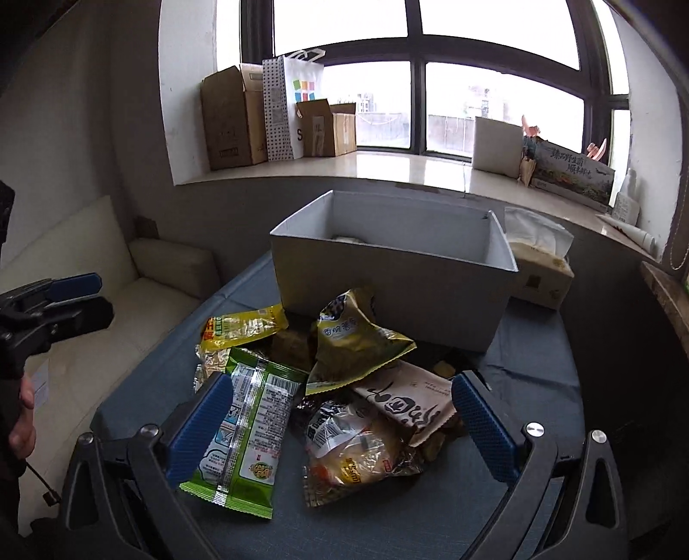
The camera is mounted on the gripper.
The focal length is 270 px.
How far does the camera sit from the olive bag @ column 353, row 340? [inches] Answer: 9.4 in
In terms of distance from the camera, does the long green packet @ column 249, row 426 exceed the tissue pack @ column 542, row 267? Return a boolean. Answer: false
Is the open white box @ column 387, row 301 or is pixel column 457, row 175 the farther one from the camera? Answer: pixel column 457, row 175
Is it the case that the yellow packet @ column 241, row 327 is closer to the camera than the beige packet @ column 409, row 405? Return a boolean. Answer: false
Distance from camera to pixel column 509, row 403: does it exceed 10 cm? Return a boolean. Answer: true
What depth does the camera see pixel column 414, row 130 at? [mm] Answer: 839 mm
